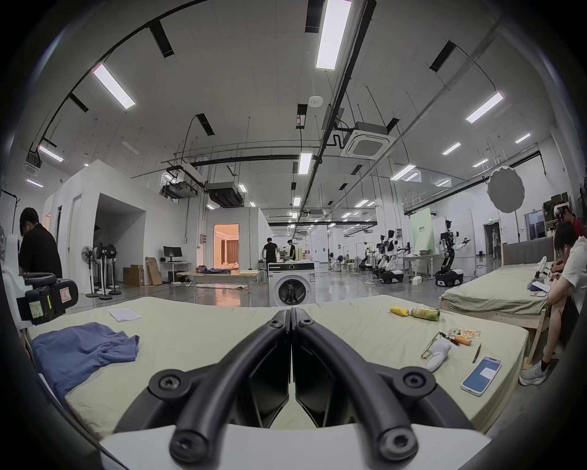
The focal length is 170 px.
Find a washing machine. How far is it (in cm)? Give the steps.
Position in the image: (292, 279)
Edge pixels: (268, 284), (314, 282)
Size in the image = √((314 − 268)² + (284 − 282)²) = 46 px
Physical size ≈ 58.7 cm
Depth = focal length × physical size / size in the image = 170 × 58.7 / 46 = 216.9 cm
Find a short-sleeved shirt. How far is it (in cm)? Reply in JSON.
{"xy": [270, 248], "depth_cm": 635.9}
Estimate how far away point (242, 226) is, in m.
7.126
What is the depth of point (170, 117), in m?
3.847
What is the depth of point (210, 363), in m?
0.425
